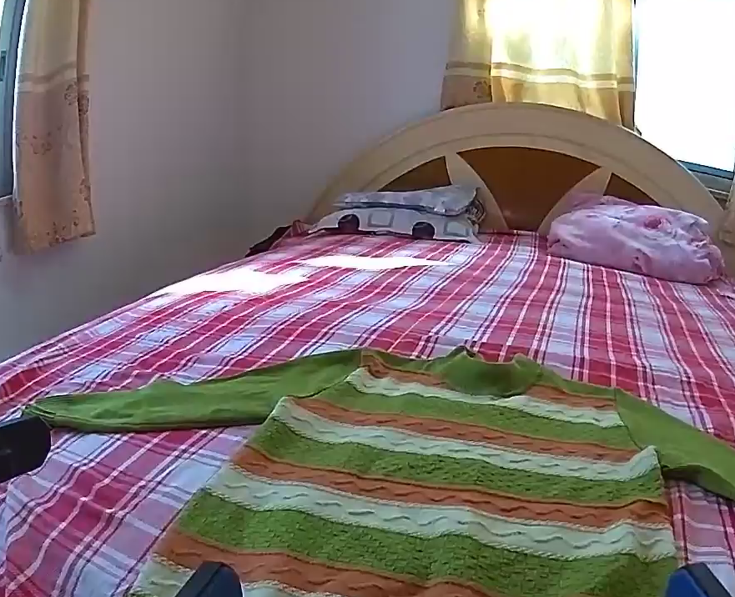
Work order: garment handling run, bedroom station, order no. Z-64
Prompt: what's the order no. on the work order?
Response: The order number is Z-64.

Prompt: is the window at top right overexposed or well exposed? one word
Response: Overexposed

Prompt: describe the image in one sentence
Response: A green, orange and white striped sweater is laid out on a bed with a red and white plaid sheet, with pillows by a curved headboard and curtained windows behind.

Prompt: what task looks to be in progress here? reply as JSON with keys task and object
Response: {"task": "probably folding or arranging clothing", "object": "striped sweater"}

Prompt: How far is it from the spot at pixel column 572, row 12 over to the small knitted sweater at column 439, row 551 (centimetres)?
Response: 207 cm

